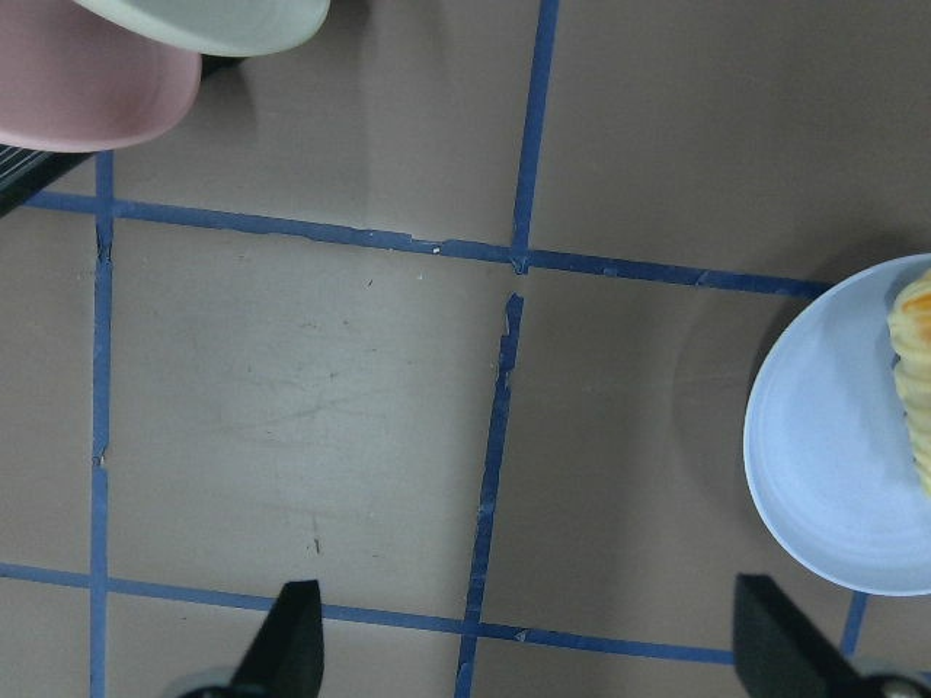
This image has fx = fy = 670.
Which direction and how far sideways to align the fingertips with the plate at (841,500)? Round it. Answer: Around 0.21 metres to the right.
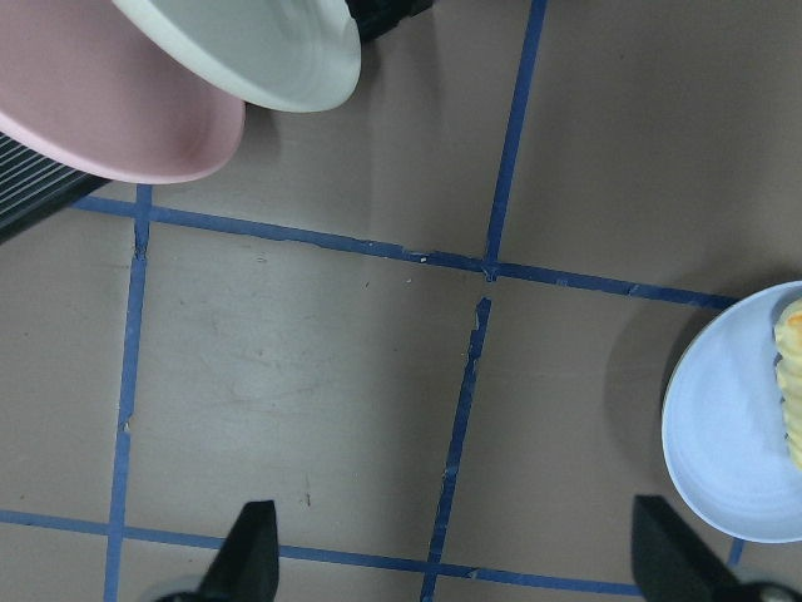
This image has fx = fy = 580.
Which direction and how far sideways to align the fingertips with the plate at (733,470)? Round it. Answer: Around 0.24 metres to the right.
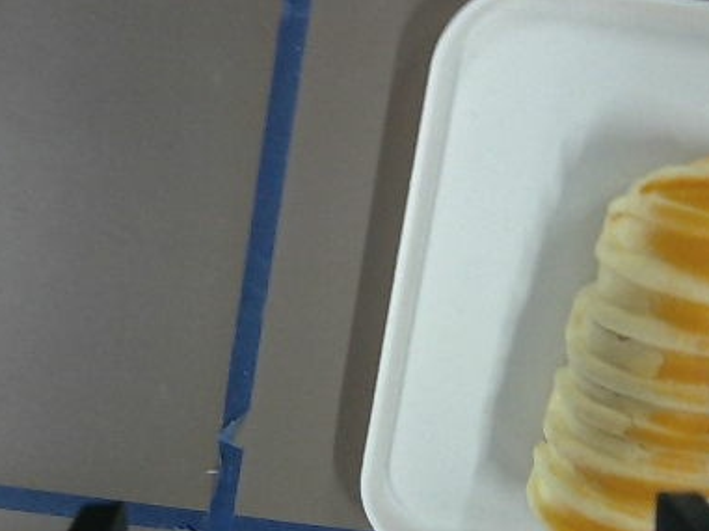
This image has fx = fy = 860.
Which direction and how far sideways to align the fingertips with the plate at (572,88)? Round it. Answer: Around 0.07 metres to the right.
